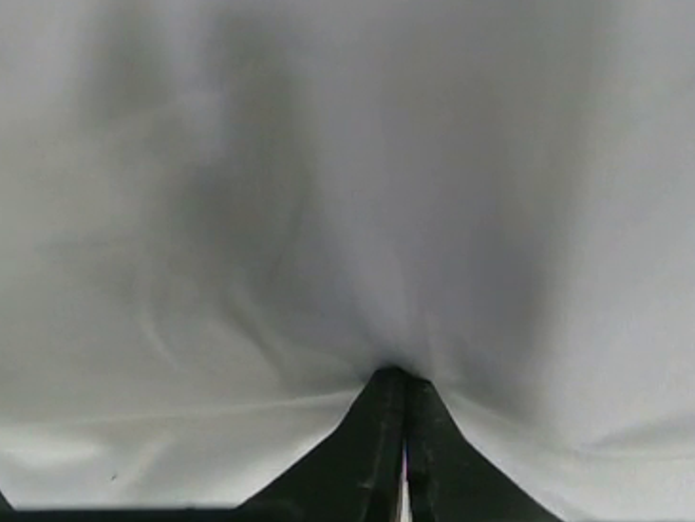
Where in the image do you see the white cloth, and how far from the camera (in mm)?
[413, 158], 120 mm

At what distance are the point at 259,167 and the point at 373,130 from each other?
0.065 feet

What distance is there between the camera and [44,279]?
0.445 ft

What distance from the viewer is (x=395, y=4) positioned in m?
0.106

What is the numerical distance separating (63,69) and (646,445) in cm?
13.5

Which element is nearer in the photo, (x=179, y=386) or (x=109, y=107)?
(x=109, y=107)

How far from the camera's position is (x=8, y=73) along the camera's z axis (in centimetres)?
11.5

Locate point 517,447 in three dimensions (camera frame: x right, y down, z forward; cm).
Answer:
(3.7, 4.0, 15.6)

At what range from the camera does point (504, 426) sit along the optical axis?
0.500 feet

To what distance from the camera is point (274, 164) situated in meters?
0.122

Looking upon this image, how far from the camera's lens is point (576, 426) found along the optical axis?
0.497 feet

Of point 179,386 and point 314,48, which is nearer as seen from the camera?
point 314,48

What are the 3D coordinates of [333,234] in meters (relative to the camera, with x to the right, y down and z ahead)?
(-0.002, -0.004, 0.129)

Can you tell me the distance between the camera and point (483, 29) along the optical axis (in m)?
0.108

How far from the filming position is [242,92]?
116 mm

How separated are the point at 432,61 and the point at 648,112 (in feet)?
0.117

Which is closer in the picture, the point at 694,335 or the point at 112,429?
the point at 694,335
